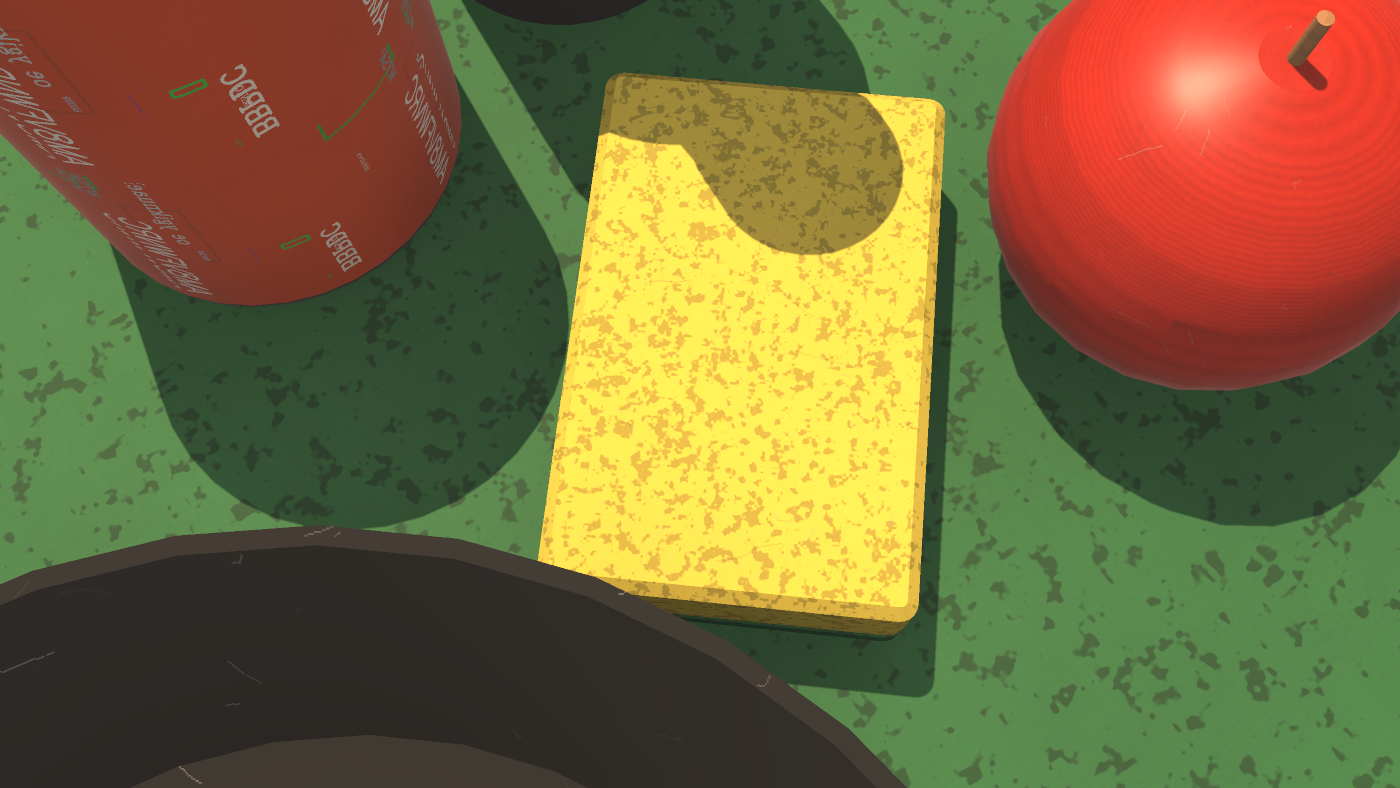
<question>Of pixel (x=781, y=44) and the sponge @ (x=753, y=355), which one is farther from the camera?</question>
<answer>Pixel (x=781, y=44)</answer>
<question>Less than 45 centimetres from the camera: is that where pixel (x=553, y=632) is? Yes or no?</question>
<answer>Yes</answer>
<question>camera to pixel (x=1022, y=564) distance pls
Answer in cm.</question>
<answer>24.2 centimetres</answer>
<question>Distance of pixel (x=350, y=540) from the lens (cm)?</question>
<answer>19.9 centimetres</answer>
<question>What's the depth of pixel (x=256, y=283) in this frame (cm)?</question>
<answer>24.4 centimetres</answer>
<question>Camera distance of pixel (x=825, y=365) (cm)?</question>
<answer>22.7 centimetres</answer>
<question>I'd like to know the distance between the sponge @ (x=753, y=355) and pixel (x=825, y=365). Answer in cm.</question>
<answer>1.2 centimetres</answer>
